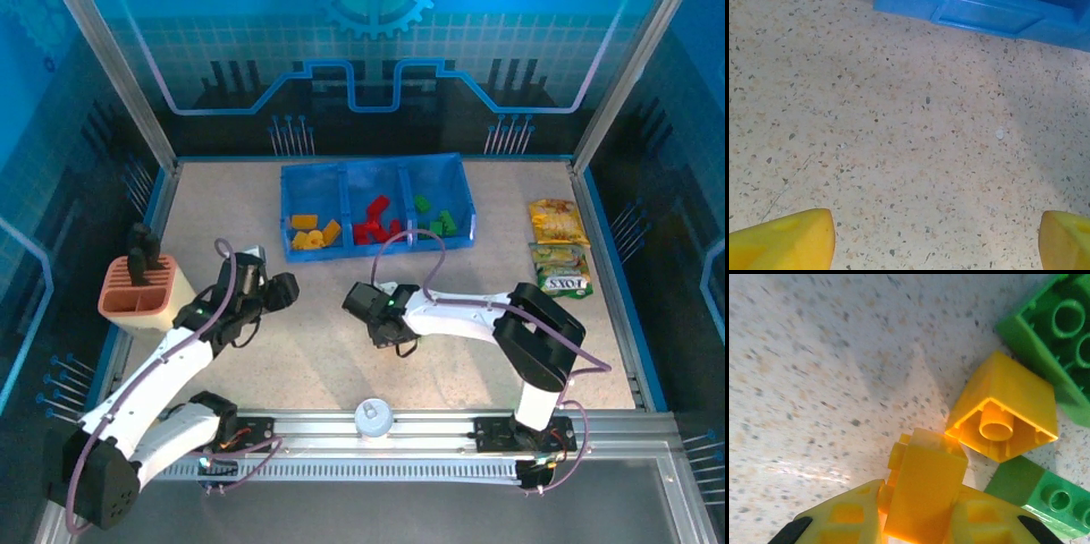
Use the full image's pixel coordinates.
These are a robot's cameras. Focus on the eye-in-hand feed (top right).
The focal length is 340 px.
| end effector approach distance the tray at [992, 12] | 16.1 centimeters. |
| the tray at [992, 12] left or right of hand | Right. |
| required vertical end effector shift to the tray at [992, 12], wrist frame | Up by 2.7 centimeters. |
